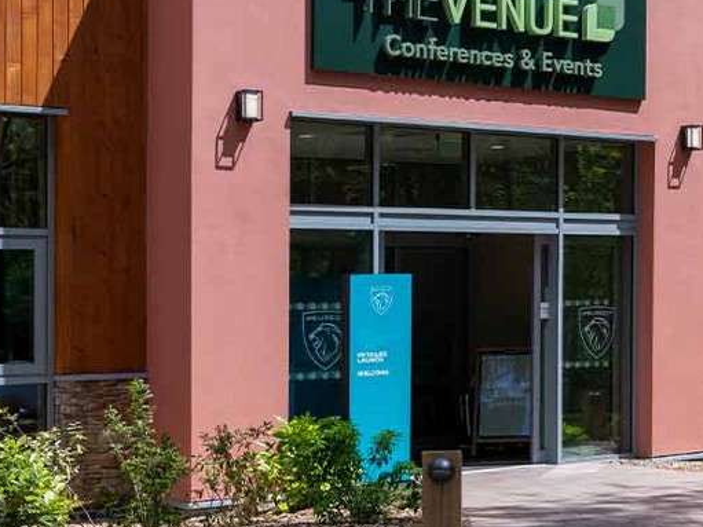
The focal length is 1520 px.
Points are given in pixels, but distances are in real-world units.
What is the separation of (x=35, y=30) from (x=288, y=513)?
4.34m

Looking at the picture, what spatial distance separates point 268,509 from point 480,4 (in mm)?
4942

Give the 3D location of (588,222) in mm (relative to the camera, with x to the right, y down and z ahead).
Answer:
(2353, -409, 14955)

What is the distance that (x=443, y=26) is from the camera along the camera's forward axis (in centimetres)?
1364

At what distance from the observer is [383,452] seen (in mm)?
11885

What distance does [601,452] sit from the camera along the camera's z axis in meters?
15.3

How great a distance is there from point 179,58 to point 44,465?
3380mm

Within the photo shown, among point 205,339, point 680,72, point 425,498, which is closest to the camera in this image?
point 425,498

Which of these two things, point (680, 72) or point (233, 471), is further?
point (680, 72)

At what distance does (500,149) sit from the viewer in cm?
1439

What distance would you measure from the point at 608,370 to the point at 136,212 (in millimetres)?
5267

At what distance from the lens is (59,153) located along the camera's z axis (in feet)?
41.1

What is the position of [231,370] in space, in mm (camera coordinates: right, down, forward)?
(-959, 868, 12492)

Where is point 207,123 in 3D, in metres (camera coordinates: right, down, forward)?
(-1.15, -1.13, 12.35)

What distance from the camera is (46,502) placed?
1145 centimetres

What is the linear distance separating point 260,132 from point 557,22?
3.38m

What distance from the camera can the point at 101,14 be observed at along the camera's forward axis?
12.7 metres

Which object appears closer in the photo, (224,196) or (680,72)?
(224,196)

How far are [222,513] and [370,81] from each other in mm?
3923

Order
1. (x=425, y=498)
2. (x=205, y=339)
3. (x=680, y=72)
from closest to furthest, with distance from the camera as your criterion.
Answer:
(x=425, y=498) < (x=205, y=339) < (x=680, y=72)

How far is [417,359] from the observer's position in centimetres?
1732

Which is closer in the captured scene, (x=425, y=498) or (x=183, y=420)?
(x=425, y=498)

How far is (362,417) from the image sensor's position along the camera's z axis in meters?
13.4
